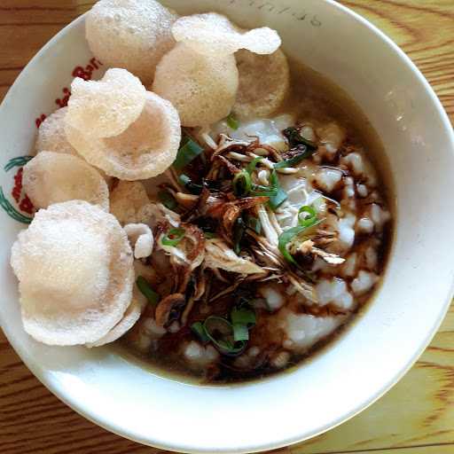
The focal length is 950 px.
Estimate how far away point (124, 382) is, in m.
0.41
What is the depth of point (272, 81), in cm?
44.8
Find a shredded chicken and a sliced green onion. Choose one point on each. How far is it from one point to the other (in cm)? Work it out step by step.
Shredded chicken: at (228, 259), depth ≈ 41.3 cm
Sliced green onion: at (291, 236), depth ≈ 42.2 cm
Difference in the image plane ≈ 3.0 cm
Depth difference = 42.2 - 41.3 = 0.9 cm
Distance = √(difference in the image plane² + depth difference²) = √(3.0² + 0.9²) = 3.1 cm
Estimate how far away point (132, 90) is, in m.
0.39
